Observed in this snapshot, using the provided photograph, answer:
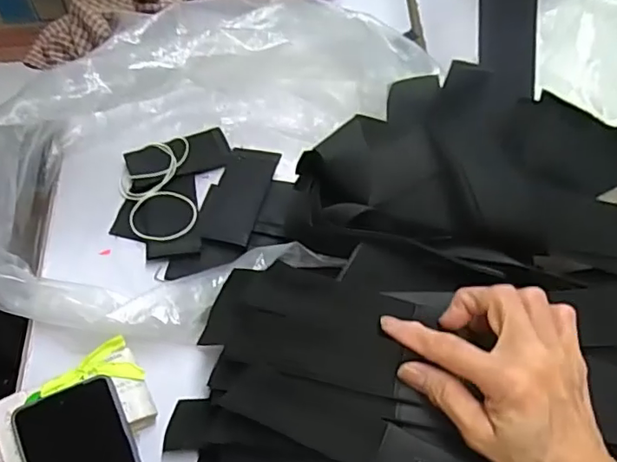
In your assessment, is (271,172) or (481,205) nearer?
(481,205)

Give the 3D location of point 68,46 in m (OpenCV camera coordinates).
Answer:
(-0.268, -0.204, 0.608)

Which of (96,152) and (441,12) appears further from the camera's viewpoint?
(441,12)

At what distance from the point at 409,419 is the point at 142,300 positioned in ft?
0.722

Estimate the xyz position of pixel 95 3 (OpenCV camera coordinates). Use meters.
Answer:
(-0.236, -0.247, 0.607)

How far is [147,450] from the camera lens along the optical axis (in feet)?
1.292

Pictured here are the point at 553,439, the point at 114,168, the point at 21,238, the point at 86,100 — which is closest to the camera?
the point at 553,439

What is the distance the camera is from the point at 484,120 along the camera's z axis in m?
0.454

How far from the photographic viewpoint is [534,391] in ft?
1.016

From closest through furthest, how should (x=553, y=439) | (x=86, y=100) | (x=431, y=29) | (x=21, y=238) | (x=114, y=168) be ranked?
1. (x=553, y=439)
2. (x=86, y=100)
3. (x=21, y=238)
4. (x=114, y=168)
5. (x=431, y=29)

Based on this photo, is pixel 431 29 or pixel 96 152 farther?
pixel 431 29

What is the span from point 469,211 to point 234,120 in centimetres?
27.5

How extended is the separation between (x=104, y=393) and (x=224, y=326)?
0.351 feet

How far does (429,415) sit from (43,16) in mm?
657

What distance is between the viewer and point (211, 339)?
15.11 inches

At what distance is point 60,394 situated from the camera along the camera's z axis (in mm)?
381

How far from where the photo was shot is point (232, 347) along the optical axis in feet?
1.203

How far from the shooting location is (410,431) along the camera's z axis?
353 millimetres

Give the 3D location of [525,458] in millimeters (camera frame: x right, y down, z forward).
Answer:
(119, 127, 309)

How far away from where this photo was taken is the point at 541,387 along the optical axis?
0.313 meters

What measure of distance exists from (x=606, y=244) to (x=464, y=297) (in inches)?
5.85

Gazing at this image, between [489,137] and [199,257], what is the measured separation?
0.838ft

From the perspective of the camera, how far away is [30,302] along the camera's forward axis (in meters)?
0.435
